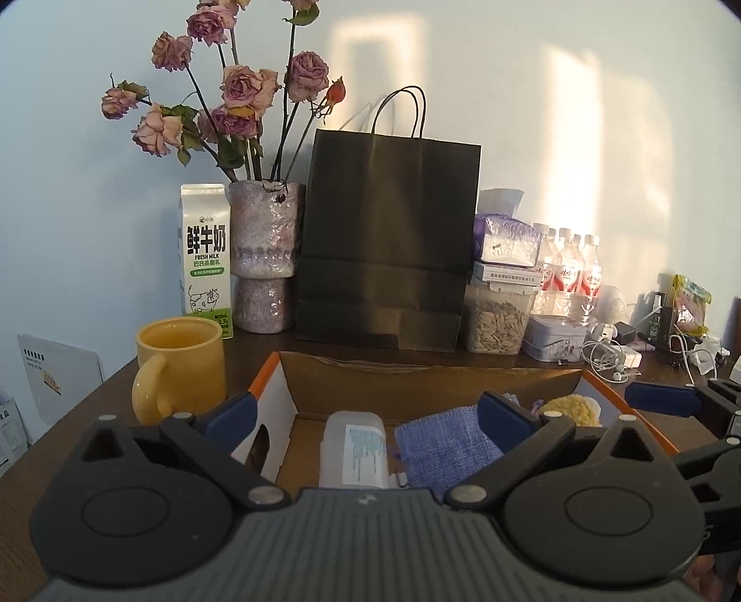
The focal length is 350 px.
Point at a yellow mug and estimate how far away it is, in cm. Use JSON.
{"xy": [181, 366], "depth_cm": 28.5}
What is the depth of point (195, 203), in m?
0.433
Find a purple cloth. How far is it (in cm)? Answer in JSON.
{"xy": [445, 445], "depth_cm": 21.6}
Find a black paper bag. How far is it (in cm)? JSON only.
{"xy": [389, 241], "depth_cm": 51.2}
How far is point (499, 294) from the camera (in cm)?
51.9
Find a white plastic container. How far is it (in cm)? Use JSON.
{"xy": [354, 447], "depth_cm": 20.2}
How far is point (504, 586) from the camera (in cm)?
3.5
